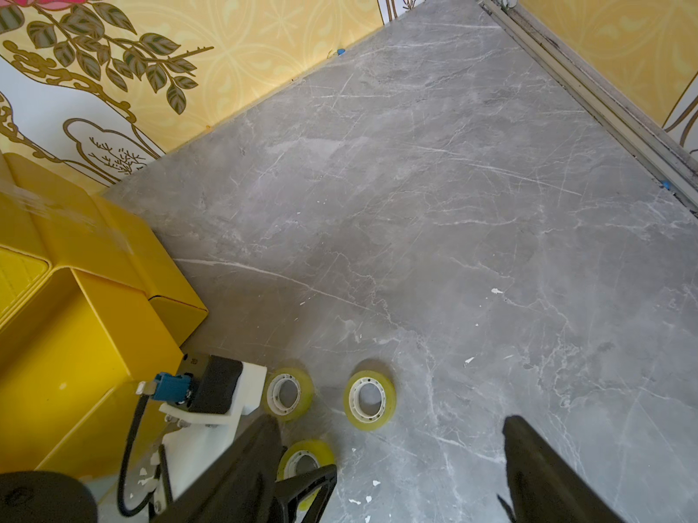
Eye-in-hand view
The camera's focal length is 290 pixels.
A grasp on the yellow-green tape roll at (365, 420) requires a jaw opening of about 0.048 m.
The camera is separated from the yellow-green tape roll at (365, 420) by 0.265 m.
